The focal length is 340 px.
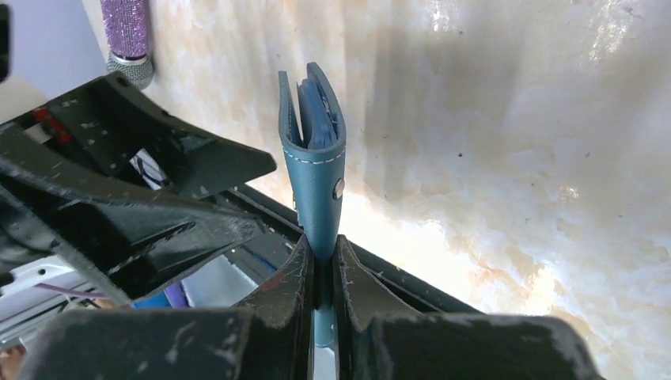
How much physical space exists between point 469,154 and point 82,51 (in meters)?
0.735

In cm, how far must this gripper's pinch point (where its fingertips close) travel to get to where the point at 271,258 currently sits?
26.2

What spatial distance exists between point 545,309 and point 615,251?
48mm

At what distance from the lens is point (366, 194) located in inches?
9.12

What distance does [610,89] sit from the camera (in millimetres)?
116

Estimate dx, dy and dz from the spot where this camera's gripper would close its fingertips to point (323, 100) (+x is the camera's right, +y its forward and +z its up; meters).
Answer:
(0.000, -0.030, 0.053)

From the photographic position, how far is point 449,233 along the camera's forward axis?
0.635ft

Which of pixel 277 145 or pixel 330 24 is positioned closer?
pixel 330 24

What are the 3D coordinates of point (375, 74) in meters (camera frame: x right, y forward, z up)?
(0.022, 0.187, 0.064)

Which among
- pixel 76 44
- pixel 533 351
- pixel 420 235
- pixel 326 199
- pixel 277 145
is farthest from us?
pixel 76 44

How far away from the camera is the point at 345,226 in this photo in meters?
0.266

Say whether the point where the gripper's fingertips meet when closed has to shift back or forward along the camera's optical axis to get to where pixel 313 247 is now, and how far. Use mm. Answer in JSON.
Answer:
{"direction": "back", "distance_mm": 33}

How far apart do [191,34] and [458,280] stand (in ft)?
1.046

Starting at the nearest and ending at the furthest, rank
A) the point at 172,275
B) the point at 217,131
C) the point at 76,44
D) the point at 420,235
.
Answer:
the point at 172,275, the point at 420,235, the point at 217,131, the point at 76,44

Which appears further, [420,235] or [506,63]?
[420,235]

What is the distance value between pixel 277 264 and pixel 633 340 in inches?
12.34

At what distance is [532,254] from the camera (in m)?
0.161

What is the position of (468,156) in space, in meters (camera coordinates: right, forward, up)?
(0.064, 0.166, 0.018)

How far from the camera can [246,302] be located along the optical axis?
0.251 feet

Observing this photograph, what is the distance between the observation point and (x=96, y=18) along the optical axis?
21.23 inches

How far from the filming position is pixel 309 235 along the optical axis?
11.3 cm

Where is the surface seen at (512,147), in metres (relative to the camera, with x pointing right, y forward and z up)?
(0.077, 0.149, 0.020)

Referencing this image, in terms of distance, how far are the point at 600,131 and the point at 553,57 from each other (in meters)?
0.032

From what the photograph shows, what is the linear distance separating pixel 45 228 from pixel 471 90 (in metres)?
0.201

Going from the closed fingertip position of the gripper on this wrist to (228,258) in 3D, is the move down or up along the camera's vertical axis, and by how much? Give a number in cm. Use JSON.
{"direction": "down", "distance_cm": 7.6}

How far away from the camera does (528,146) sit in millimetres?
144

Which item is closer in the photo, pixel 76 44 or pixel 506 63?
pixel 506 63
